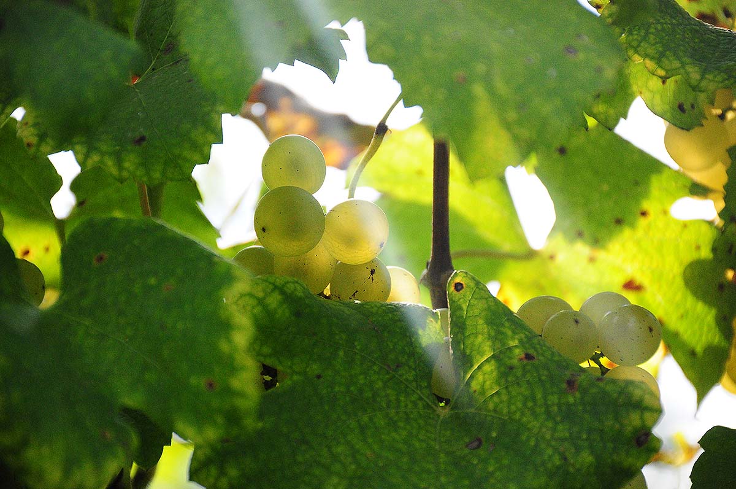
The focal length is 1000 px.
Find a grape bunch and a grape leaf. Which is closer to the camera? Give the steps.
Grape bunch: at (320, 234), depth ≈ 20.6 cm
Grape leaf: at (415, 206), depth ≈ 30.0 cm
Compare the depths: 20.6 < 30.0
Answer: grape bunch
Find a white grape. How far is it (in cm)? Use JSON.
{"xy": [288, 221], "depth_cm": 20.0}
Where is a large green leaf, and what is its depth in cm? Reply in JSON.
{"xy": [630, 247], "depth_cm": 27.9}
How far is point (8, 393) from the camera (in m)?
0.15
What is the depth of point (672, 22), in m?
0.21
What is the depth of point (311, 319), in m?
0.18
